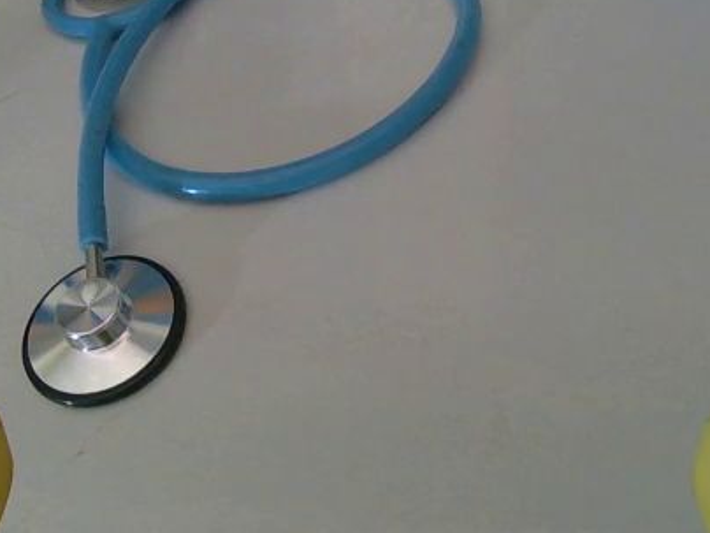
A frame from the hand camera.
tool tip to the blue stethoscope seen at (280, 176), distance please -> roughly 12.6 cm
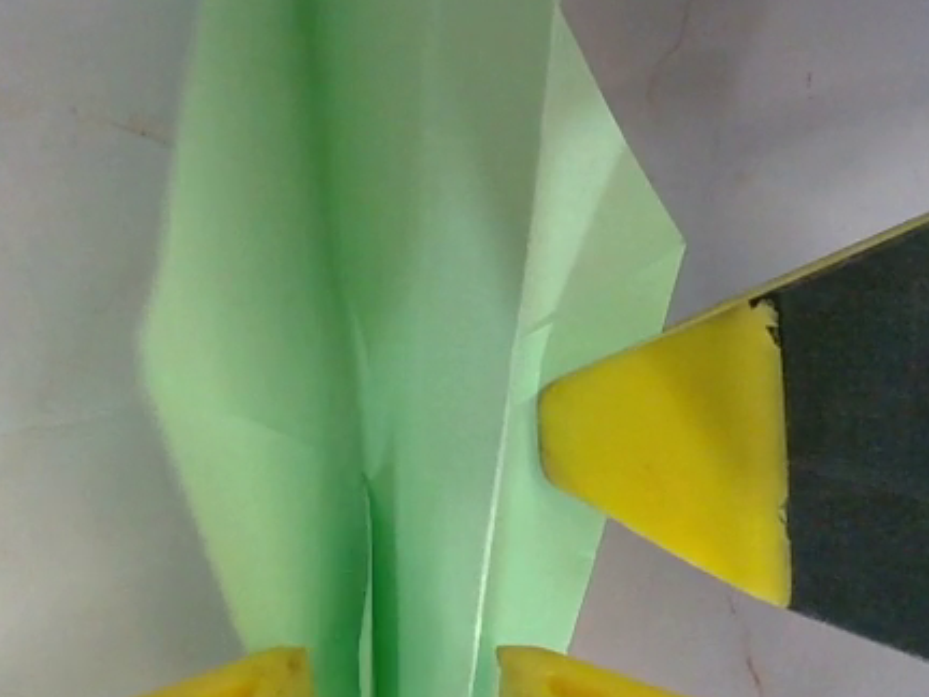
tool tip to the paper plane seen at (388, 291), distance please -> roughly 5.5 cm
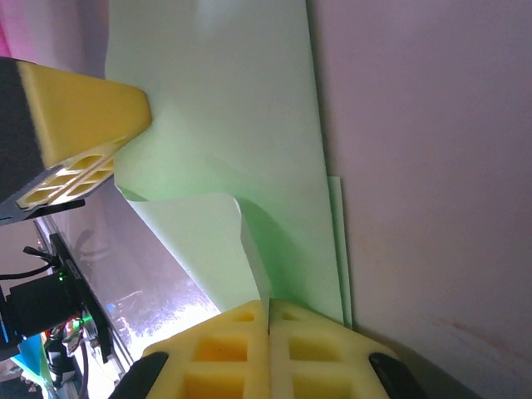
tool tip to the paper seen at (232, 125), distance please -> roughly 5.7 cm
